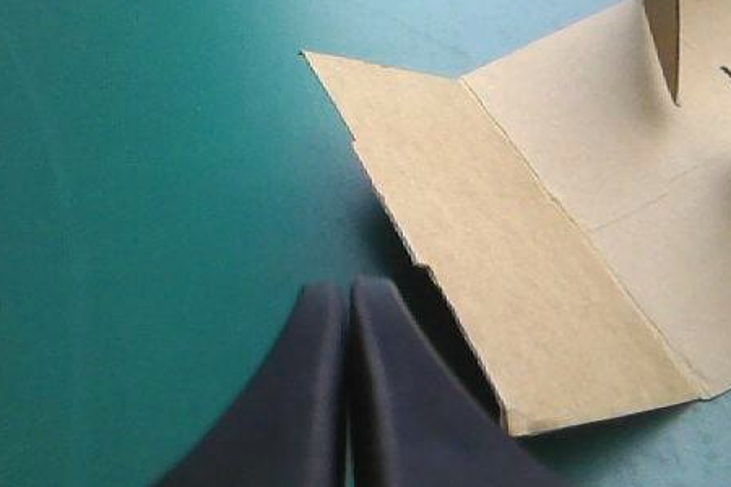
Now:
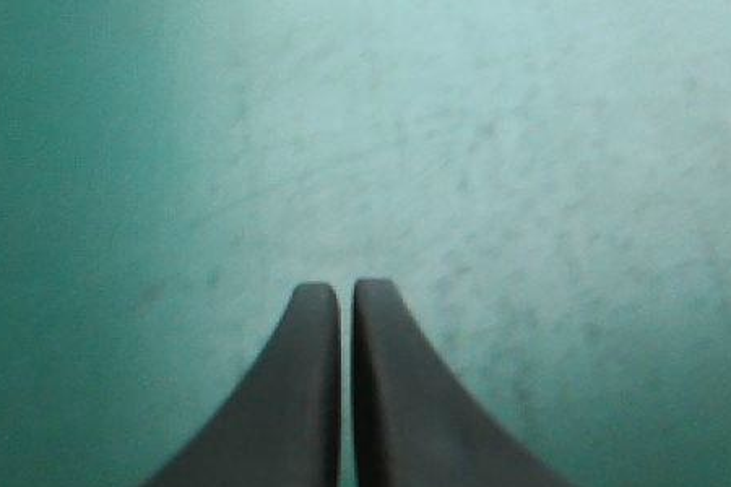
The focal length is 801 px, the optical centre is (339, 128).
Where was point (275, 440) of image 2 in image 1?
on the gripper
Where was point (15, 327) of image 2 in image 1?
[251, 311]
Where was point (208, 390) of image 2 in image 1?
hidden
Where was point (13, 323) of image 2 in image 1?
[250, 310]
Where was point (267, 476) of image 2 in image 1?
on the gripper
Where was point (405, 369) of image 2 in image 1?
on the gripper
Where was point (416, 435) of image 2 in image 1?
on the gripper
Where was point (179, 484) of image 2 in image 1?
on the gripper
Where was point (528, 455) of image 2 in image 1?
on the gripper
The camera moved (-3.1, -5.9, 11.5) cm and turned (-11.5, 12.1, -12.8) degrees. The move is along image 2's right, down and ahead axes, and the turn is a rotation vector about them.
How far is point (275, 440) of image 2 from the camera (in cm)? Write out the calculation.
Match in image 1: it moves with the camera, so can't triangulate
Estimated depth ≈ 7.6 cm
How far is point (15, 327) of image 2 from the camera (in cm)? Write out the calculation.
Match in image 1: (251, 311)
Lens distortion: small
Corrected for the turn = (251, 311) rotated by (11.5, -12.1, 12.8) degrees = (56, 109)
Shift in y = 109 − 327 = -218 px
Pixels from centre = 109 − 128 = -19 px
Depth = (focal length × move down − pixels from centre × move ahead) ÷ shift = (801 × (-5.9) − (-19) × 11.5) ÷ (-218) = (-4725.9 − (-218.5)) ÷ (-218) = -4507.4 ÷ (-218) = 20.7 cm
